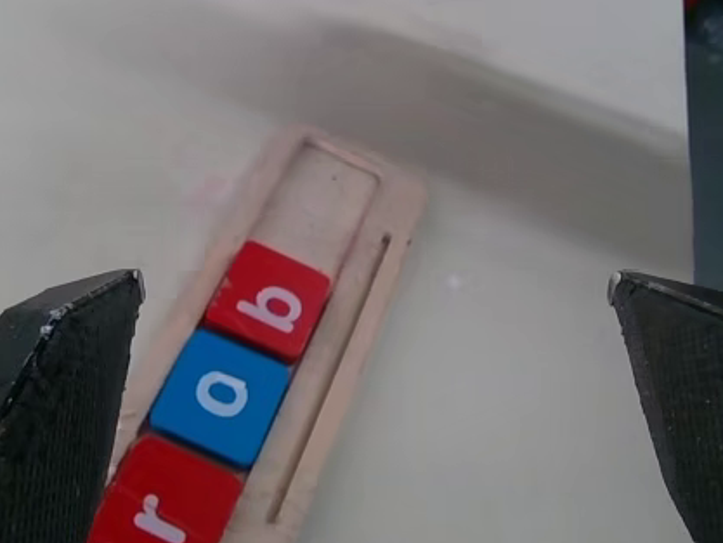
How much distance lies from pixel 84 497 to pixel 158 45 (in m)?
0.214

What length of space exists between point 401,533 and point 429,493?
1.5 cm

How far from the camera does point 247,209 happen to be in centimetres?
23.0

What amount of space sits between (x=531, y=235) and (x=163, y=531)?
167mm

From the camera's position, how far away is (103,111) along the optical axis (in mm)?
234

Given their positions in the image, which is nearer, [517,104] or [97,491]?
[97,491]

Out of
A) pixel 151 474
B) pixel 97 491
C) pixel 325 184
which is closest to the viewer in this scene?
pixel 97 491

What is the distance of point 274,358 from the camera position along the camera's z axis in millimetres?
205

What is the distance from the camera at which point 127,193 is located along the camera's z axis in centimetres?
22.3

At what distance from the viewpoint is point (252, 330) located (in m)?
0.203

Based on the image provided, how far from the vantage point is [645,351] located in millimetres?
98

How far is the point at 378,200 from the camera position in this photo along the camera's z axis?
9.74 inches

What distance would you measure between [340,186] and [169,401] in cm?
10.0

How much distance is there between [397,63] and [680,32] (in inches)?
6.97

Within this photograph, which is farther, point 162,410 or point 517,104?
point 517,104

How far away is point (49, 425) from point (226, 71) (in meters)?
0.213

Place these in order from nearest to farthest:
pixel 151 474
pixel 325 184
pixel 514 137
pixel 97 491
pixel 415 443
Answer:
pixel 97 491 → pixel 151 474 → pixel 415 443 → pixel 325 184 → pixel 514 137

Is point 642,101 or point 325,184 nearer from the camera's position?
point 325,184

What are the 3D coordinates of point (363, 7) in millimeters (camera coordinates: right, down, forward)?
(1, -118, 301)

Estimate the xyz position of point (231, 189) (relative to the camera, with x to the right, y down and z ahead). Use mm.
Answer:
(-45, -28, 236)

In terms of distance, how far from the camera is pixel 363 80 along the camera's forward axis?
27.8 centimetres

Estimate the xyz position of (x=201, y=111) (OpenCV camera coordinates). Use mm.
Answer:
(-59, -59, 248)

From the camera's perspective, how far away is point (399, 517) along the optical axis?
0.648 feet
